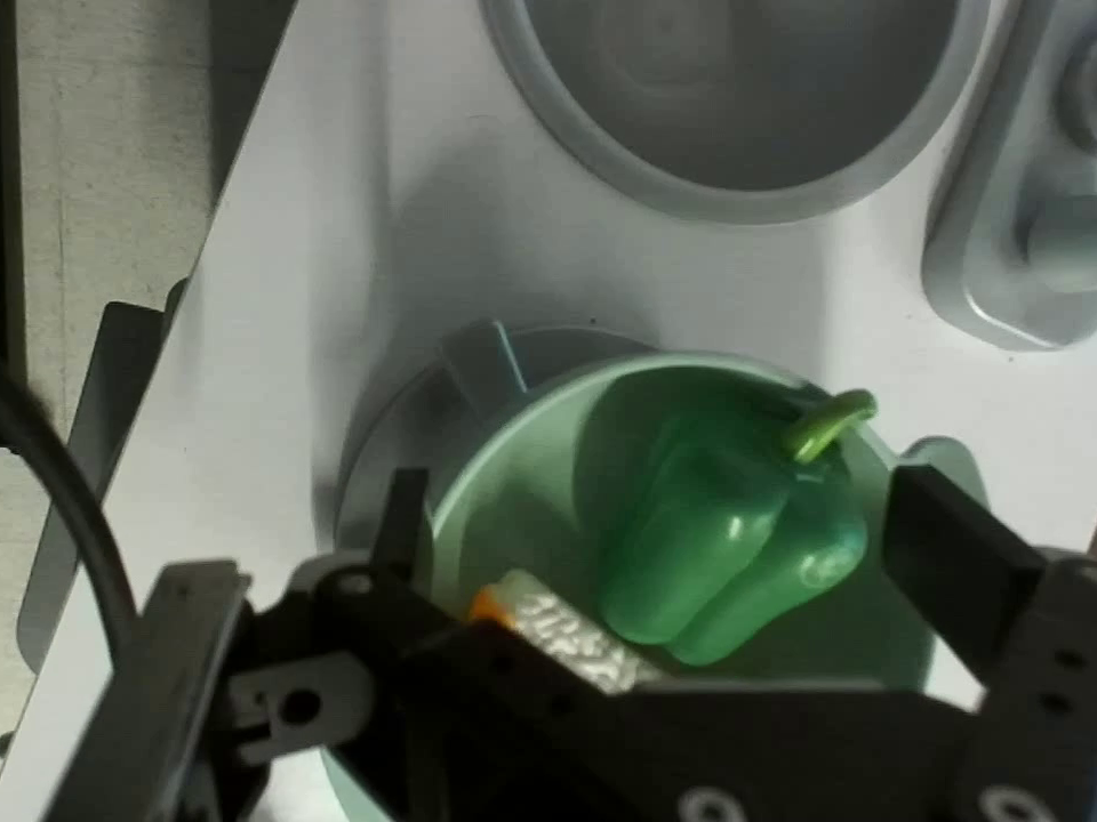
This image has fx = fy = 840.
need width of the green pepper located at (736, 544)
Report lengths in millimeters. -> Approx. 48 mm
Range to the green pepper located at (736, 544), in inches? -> Approx. 6.4 in
